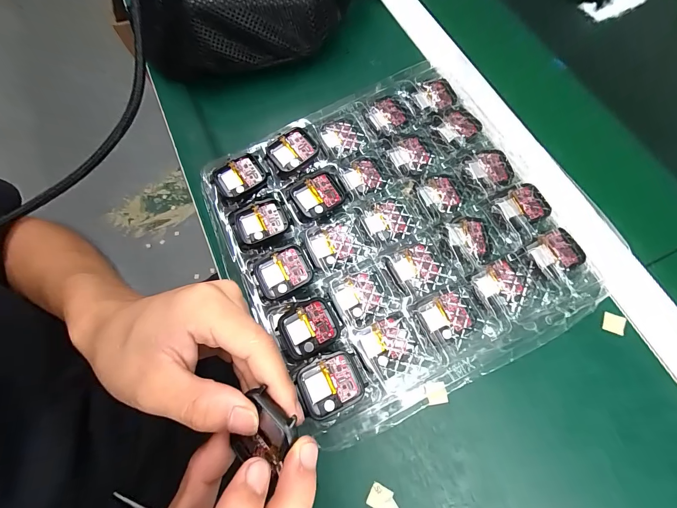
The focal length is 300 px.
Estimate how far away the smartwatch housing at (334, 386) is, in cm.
21.7
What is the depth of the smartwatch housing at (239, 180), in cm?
27.5
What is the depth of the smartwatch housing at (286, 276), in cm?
24.7
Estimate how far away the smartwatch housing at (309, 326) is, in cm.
23.1
